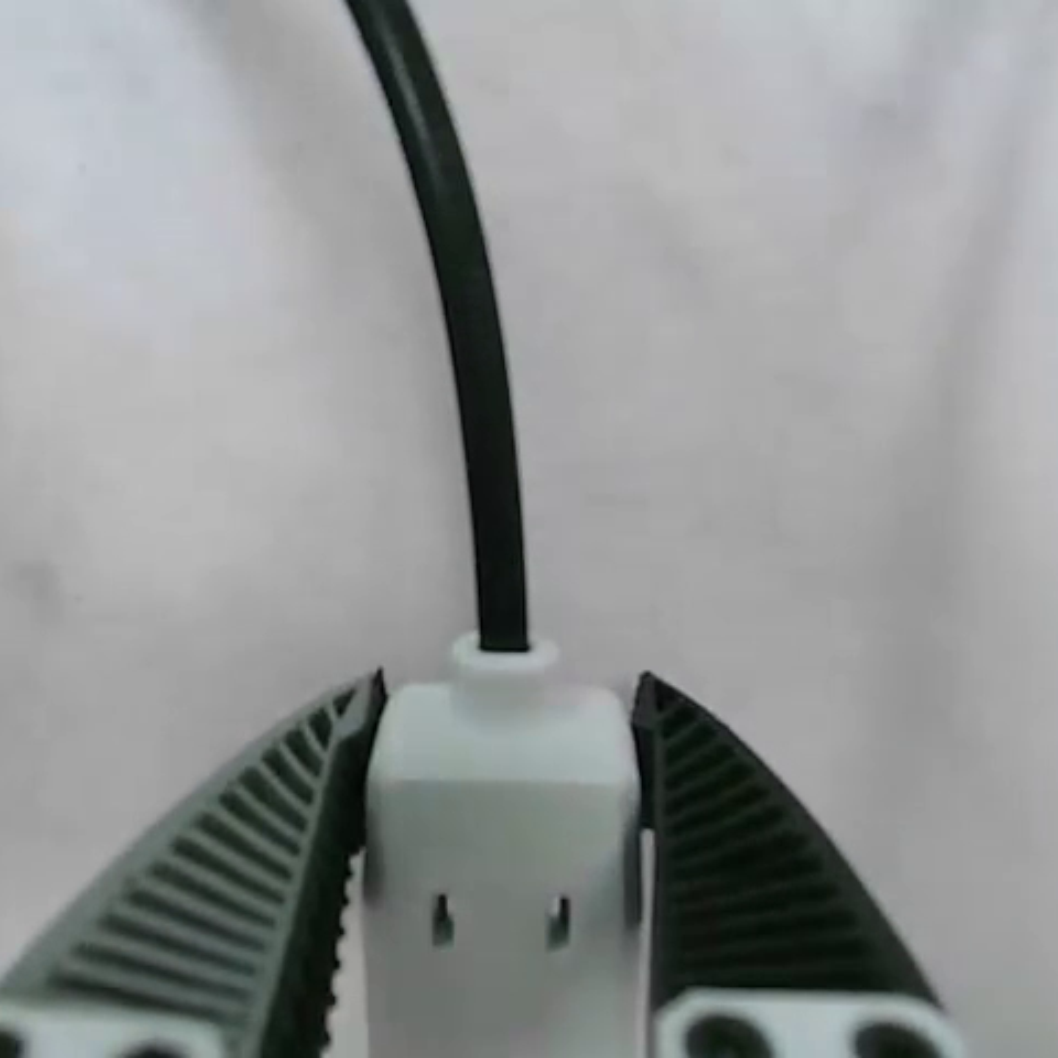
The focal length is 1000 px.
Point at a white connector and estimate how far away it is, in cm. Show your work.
Location: (505, 783)
Opposite edges: (369, 847), (638, 847)
Size in the image = 638 − 369 = 269 px
Actual size ≈ 2.7 cm
Distance from the camera = focal length × actual size ÷ size in the image = 1000 × 2.7 ÷ 269 = 10.0 cm
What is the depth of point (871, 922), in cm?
8.7
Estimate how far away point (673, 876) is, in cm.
9.3
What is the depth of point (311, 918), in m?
0.090
